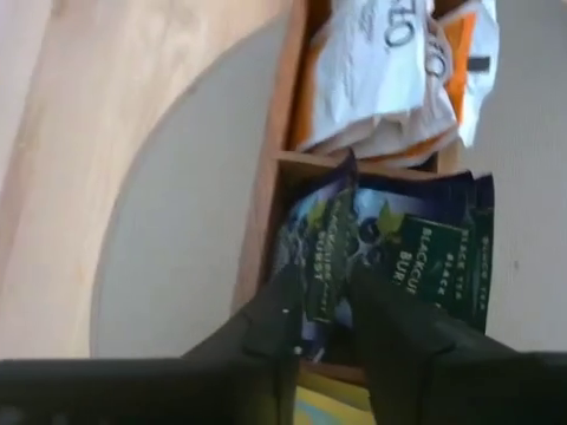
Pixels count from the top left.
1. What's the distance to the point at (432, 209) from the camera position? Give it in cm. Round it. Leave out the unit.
13
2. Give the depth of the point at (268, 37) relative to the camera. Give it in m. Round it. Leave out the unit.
0.22
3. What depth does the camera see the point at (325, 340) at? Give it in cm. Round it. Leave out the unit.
13
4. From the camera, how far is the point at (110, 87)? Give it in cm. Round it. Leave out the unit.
22
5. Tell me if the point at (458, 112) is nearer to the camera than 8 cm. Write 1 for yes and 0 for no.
0
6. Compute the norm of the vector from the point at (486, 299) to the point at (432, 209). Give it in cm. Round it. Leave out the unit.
3
